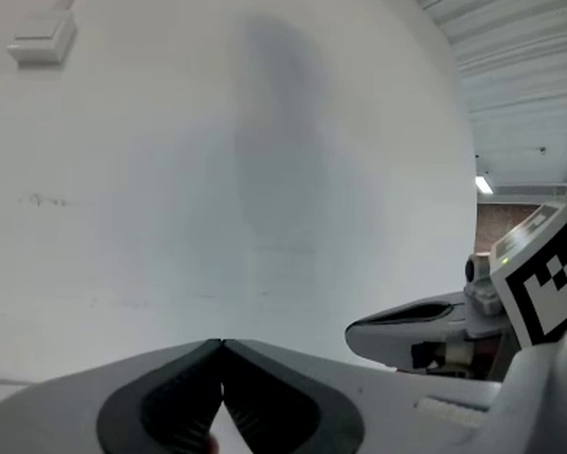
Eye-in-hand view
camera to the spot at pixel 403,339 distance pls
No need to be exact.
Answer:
roughly 14 cm
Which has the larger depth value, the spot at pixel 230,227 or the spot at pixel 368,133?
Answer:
the spot at pixel 368,133
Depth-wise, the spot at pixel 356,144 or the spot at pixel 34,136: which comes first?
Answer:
the spot at pixel 34,136
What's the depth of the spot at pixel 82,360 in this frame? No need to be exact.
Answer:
roughly 21 cm
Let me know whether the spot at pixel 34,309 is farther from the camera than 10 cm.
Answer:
yes
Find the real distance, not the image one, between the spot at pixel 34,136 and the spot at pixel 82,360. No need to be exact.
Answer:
roughly 36 cm
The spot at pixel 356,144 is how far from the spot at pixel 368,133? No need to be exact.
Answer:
roughly 7 cm
